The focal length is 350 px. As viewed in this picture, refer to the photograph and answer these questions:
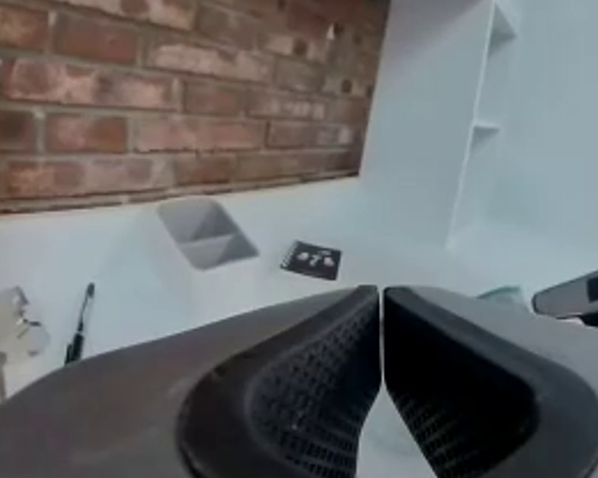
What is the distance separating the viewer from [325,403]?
0.094 metres

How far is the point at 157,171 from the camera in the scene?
519 millimetres

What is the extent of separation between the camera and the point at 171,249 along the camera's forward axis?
39.9cm

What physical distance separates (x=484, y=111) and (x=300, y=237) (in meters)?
0.569

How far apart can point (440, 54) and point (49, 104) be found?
0.631 metres

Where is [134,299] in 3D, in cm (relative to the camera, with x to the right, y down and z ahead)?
(-18.4, 7.4, 40.6)

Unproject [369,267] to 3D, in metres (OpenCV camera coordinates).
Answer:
(0.107, 0.047, 0.550)

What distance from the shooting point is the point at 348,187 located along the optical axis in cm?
72.6

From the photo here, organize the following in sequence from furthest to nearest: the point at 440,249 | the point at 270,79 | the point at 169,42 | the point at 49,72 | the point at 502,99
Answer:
the point at 502,99 → the point at 440,249 → the point at 270,79 → the point at 169,42 → the point at 49,72

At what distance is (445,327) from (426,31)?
657 mm

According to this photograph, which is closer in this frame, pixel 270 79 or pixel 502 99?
pixel 270 79

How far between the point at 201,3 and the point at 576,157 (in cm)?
91.4

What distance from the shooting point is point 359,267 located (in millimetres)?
547

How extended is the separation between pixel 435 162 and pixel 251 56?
1.290 ft

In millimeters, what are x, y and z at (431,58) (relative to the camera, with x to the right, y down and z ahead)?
(247, -335, 564)

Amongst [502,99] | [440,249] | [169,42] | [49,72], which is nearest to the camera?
[49,72]

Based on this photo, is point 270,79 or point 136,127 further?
point 270,79

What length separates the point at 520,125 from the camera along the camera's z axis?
28.89 inches

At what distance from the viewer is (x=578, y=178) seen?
2.347 feet

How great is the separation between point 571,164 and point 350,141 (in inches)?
23.01

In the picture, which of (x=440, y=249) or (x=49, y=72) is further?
(x=440, y=249)

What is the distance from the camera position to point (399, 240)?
2.191 feet

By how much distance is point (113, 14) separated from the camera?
0.368m
